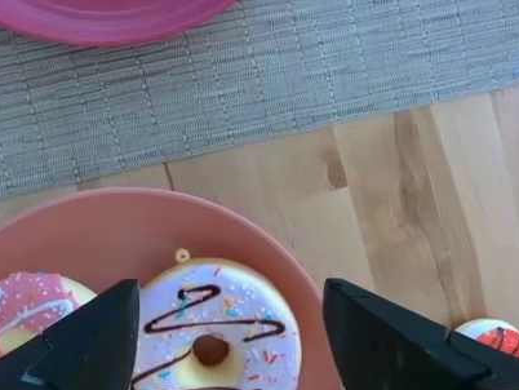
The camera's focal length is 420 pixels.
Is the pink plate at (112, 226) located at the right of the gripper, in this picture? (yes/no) no
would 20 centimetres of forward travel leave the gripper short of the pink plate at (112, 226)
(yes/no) no
